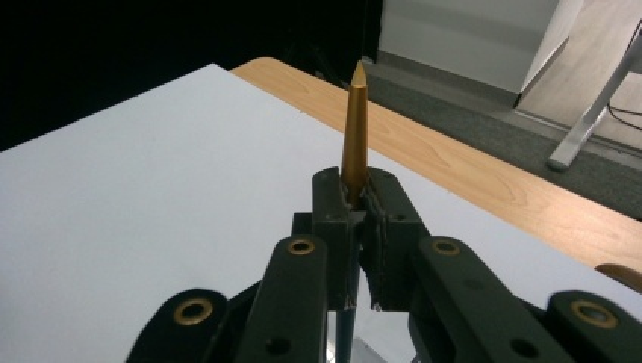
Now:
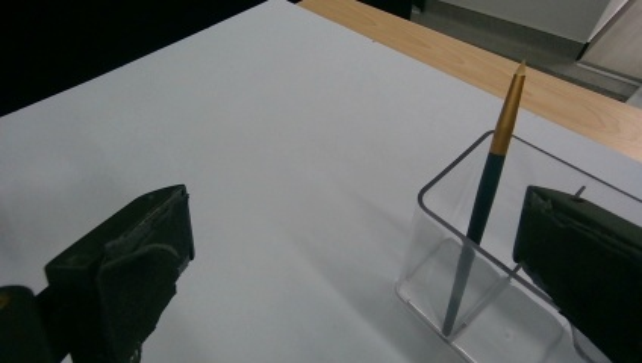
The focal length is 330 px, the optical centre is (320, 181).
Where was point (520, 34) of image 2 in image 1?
[463, 84]
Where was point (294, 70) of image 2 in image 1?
[218, 143]
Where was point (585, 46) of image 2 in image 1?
[519, 96]
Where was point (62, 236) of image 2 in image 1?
out of view
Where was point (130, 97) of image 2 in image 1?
[38, 175]
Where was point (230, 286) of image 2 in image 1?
out of view
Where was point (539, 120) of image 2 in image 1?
[450, 195]
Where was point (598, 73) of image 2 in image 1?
[533, 120]
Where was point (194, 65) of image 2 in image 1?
[115, 138]
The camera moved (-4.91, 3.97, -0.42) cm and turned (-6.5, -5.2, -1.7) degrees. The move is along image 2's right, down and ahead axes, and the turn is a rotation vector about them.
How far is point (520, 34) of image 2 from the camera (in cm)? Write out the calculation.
Same point in image 1: (463, 84)
Lens distortion: small
Corrected for the turn = (463, 84) rotated by (6.5, 5.2, 1.7) degrees = (511, 41)
Parallax in x = 511 - 520 = -9 px, too small to triangulate
Estimated depth ≈ 147.1 cm
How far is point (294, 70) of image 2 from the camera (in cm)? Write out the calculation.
Same point in image 1: (218, 143)
Lens distortion: small
Corrected for the turn = (218, 143) rotated by (6.5, 5.2, 1.7) degrees = (250, 103)
Parallax in x = 250 - 294 = -44 px
Pixels from centre = 250 - 320 = -70 px
Depth = (focal length · move right - pixels from centre · move ahead) / parallax = (330 · (-4.91) - (-70) · (-0.42)) / (-44) = (-1620.3 - 29.4) / (-44) = -1649.7 / (-44) = 37.5 cm
